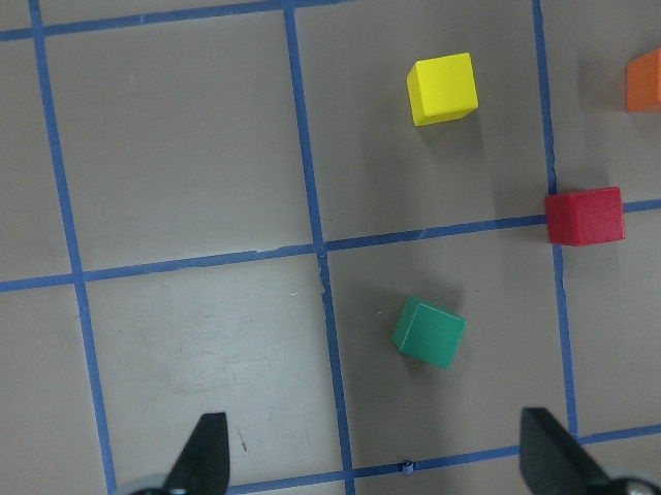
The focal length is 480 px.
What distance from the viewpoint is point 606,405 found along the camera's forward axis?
50.0cm

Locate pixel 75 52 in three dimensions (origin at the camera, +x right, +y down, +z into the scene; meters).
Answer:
(-0.244, -0.188, 0.453)

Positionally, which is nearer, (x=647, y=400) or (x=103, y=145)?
(x=103, y=145)

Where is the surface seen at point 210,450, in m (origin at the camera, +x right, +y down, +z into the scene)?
(-0.032, 0.053, 0.126)

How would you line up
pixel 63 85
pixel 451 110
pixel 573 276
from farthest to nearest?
1. pixel 573 276
2. pixel 63 85
3. pixel 451 110

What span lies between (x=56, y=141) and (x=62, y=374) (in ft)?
0.75

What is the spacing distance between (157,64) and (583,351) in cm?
51.2

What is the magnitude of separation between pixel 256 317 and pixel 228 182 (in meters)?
0.14

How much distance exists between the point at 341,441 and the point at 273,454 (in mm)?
70

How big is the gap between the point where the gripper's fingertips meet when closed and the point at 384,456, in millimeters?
370

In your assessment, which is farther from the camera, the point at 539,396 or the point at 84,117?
the point at 539,396

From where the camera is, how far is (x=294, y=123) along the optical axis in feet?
1.53

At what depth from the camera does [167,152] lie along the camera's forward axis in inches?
18.23

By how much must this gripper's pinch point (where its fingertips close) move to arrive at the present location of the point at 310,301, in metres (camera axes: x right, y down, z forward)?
(-0.035, -0.005, 0.319)

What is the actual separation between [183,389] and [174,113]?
0.27m

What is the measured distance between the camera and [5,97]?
45.3 cm

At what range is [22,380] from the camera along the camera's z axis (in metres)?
0.47

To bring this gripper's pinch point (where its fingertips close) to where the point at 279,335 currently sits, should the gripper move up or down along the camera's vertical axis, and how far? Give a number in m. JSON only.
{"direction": "down", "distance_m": 0.029}

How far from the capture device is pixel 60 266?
466 millimetres

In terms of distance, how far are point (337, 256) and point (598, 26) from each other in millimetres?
346

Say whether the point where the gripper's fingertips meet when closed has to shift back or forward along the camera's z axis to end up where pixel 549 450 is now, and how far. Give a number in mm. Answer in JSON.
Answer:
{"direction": "back", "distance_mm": 37}

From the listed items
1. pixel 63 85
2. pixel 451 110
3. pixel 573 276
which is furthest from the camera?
pixel 573 276

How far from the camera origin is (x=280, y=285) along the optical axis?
1.563ft

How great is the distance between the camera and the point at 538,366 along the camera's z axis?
49.4 cm

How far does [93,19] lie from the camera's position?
0.45m

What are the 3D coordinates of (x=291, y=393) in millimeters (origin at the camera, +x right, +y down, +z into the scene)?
(-42, 146, 484)

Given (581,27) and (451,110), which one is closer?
(451,110)
